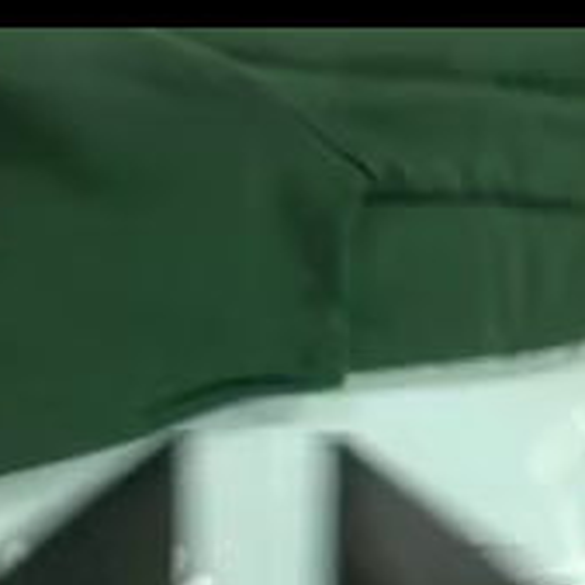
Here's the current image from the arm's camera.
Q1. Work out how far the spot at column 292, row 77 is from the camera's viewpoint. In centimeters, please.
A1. Close to 34.1 cm.

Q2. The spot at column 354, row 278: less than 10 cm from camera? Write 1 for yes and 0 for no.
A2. 0

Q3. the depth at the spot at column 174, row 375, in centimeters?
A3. Somewhere near 32.9 cm.

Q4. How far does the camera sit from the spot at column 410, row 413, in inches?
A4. Its depth is about 14.6 in.

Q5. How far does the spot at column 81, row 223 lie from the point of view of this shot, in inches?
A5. Somewhere near 12.3 in.

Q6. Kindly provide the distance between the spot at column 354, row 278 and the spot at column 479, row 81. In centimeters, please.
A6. Roughly 10.6 cm.

